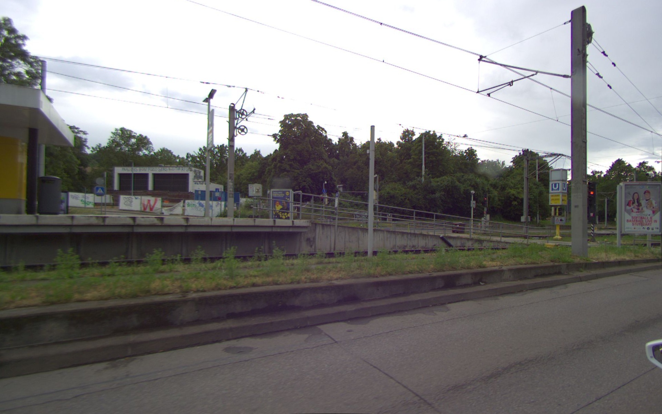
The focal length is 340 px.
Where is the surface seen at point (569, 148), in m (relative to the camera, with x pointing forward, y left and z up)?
(10.13, -7.05, 1.75)

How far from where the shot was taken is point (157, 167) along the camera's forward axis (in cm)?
6183

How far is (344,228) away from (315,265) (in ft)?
21.0

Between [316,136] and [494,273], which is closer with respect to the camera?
[494,273]

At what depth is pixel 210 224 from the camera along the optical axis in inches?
364

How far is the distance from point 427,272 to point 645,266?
866 centimetres

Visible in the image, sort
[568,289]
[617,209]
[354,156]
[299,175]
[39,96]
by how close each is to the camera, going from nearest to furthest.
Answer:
[568,289] → [39,96] → [617,209] → [299,175] → [354,156]

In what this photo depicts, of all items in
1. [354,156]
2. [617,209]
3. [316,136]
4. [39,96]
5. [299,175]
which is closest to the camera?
[39,96]

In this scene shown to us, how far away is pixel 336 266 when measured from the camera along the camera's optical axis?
6.04 metres

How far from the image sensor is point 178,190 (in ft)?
199

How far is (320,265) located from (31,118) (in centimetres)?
888

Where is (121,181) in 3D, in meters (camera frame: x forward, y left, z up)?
(63.98, 39.98, 5.02)

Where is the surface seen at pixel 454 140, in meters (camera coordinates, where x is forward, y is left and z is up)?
(62.35, -22.14, 12.15)

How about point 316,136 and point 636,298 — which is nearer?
point 636,298

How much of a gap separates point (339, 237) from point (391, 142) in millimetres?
60382

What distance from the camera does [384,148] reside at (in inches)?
2220

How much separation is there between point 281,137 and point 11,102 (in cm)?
3108

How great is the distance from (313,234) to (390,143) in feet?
196

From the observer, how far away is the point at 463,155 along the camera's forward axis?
62.0m

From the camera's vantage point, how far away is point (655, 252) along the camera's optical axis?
40.3ft

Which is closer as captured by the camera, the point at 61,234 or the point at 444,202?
the point at 61,234

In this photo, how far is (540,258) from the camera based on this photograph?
858 centimetres

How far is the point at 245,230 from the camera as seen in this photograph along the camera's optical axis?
10.3 metres
